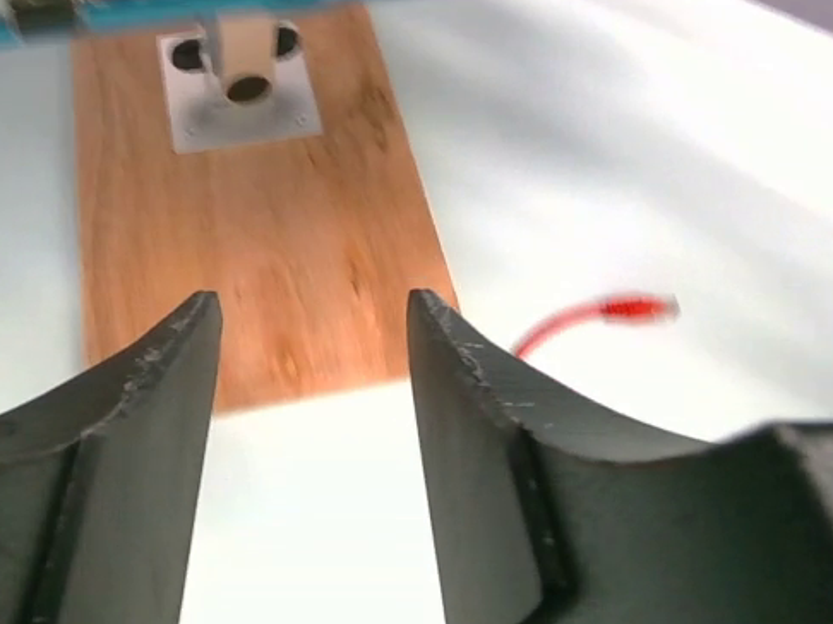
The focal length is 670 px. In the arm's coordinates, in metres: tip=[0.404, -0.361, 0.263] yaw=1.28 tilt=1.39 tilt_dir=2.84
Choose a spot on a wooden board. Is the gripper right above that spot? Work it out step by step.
Wooden board: at (311, 232)
Where the gripper would land: (296, 481)
Gap right in the image ≈ 0.007 m
Gap up in the image ≈ 0.144 m
Image right, in the arm's axes = (cos(yaw), sin(yaw)) = (cos(1.28), sin(1.28)) = (0.287, 0.958)
Image up, in the arm's axes = (-sin(yaw), cos(yaw)) = (-0.958, 0.287)
Move = gap right × image right + gap up × image up = 0.007 × (0.287, 0.958) + 0.144 × (-0.958, 0.287) = (-0.136, 0.048) m
New position = tip + move = (0.404, -0.361) + (-0.136, 0.048) = (0.268, -0.313) m
Distance to move = √((-0.136)² + 0.048²) = 0.144 m
Lined up (within 0.02 m)? 0.144 ≥ 0.02, so no
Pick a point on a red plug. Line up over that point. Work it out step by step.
Red plug: at (635, 309)
Where the gripper would land: (296, 481)
Gap right in the image ≈ 0.212 m
Gap up in the image ≈ 0.103 m
Image right, in the arm's axes = (cos(yaw), sin(yaw)) = (cos(1.28), sin(1.28)) = (0.287, 0.958)
Image up, in the arm's axes = (-sin(yaw), cos(yaw)) = (-0.958, 0.287)
Move = gap right × image right + gap up × image up = 0.212 × (0.287, 0.958) + 0.103 × (-0.958, 0.287) = (-0.038, 0.233) m
New position = tip + move = (0.404, -0.361) + (-0.038, 0.233) = (0.366, -0.128) m
Distance to move = √((-0.038)² + 0.233²) = 0.236 m
Lined up already (within 0.02 m)? 0.236 ≥ 0.02, so no
